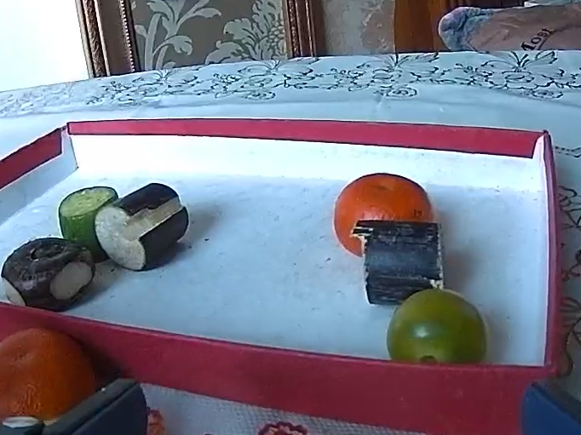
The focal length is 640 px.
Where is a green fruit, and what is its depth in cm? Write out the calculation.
Pixel: (435, 325)
Edge pixels: (389, 326), (484, 326)
Apparent size = 484 − 389 = 95 px
Actual size ≈ 3.1 cm
Depth = focal length × actual size ÷ apparent size = 640 × 3.1 ÷ 95 = 20.9 cm
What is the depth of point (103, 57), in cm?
90.4
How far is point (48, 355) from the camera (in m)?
0.197
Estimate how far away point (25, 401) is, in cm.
18.6
